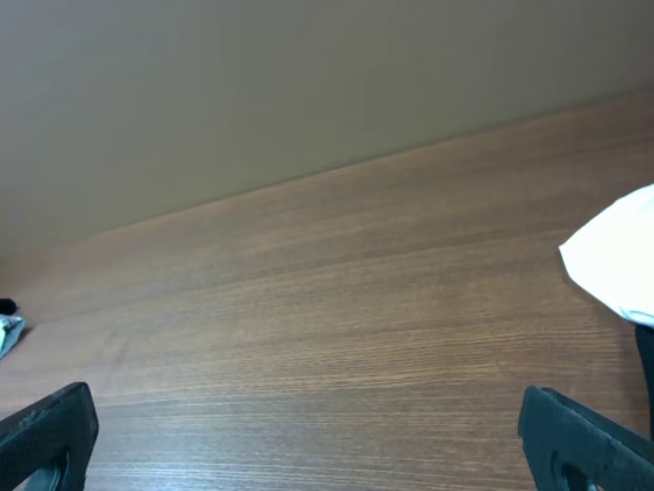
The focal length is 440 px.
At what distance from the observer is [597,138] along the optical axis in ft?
1.511

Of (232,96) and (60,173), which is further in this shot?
(60,173)

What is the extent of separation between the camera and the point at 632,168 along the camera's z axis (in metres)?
0.402

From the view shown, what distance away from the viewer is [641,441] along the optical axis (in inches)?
2.73

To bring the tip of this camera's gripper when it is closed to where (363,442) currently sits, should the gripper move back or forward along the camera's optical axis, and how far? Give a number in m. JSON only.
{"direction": "forward", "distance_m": 0.184}

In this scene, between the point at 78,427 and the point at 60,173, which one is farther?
the point at 60,173

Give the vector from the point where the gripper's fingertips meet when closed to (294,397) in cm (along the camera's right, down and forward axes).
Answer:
(-2.1, 7.8, 23.2)

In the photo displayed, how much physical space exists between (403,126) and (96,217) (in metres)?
0.552

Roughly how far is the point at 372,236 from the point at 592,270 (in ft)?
0.672

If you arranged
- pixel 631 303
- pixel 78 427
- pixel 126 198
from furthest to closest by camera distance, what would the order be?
pixel 126 198 > pixel 631 303 > pixel 78 427

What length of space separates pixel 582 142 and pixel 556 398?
0.460 meters

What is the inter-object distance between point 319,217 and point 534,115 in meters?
0.295

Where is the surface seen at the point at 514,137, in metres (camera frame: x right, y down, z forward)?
(0.220, -0.128, 0.523)

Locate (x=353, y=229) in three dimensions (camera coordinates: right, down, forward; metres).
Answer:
(0.029, -0.017, 0.489)

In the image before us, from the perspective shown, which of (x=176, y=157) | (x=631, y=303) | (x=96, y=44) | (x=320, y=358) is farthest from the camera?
(x=176, y=157)

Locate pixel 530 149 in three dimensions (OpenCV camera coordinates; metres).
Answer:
(0.225, -0.106, 0.491)

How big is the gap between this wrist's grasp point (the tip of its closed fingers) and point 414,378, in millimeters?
226

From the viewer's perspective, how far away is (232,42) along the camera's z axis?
54.9 cm

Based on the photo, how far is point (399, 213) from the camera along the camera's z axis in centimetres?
48.0

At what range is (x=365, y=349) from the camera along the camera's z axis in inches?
13.41

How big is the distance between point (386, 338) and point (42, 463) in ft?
0.937

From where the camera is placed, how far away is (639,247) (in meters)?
0.312

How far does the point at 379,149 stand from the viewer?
60.8cm

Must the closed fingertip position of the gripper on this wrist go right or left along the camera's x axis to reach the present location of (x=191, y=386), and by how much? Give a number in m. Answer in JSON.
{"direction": "left", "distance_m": 0.114}

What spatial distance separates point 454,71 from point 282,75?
21.3cm

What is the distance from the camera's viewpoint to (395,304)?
1.208ft

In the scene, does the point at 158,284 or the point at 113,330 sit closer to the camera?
the point at 113,330
